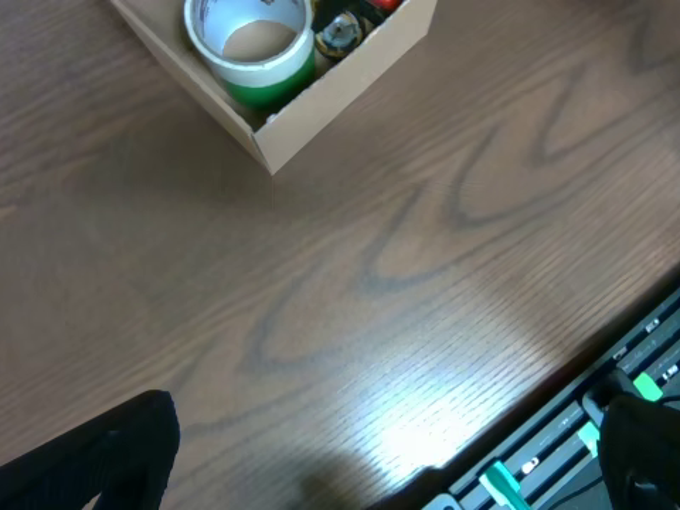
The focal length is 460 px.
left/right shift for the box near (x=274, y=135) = left by 78 mm
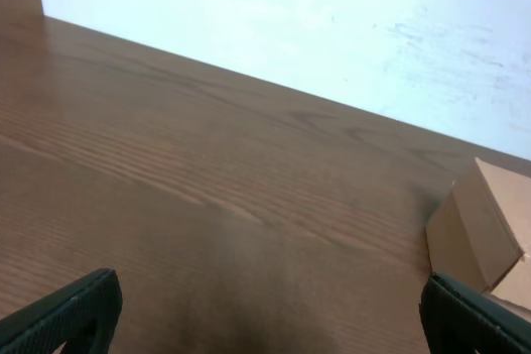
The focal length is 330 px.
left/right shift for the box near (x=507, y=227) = right by 174 mm
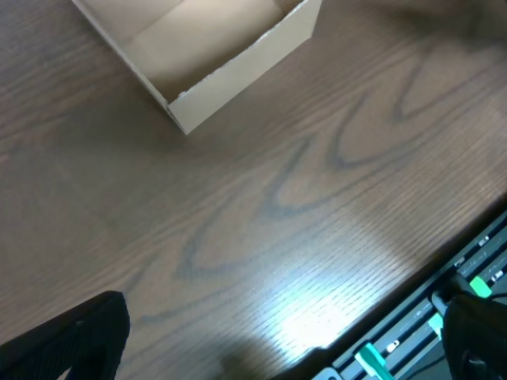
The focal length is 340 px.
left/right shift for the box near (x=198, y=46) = left by 100 mm
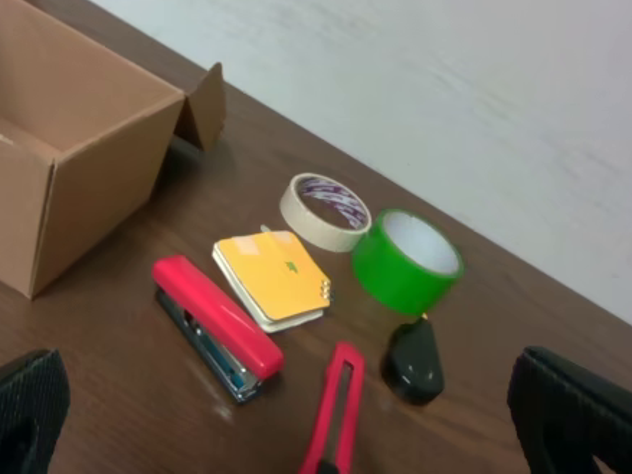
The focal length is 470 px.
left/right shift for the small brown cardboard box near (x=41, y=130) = left by 201 mm
